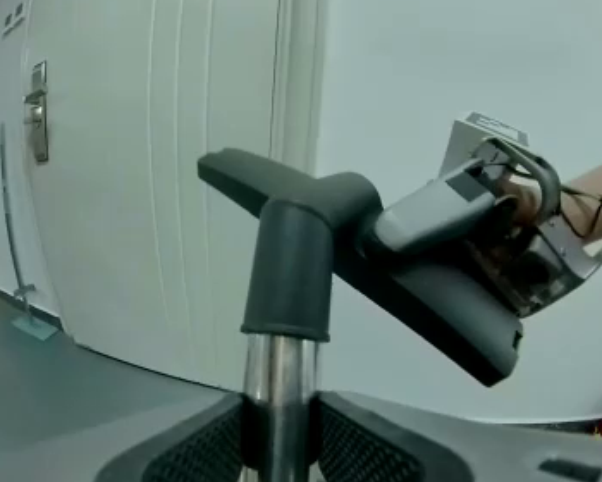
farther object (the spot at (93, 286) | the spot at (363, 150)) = the spot at (93, 286)
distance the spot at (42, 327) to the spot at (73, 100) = 1118 millimetres
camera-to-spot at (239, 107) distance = 547 millimetres
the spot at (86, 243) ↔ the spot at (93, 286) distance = 164 millimetres
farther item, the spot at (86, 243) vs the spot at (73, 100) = the spot at (86, 243)
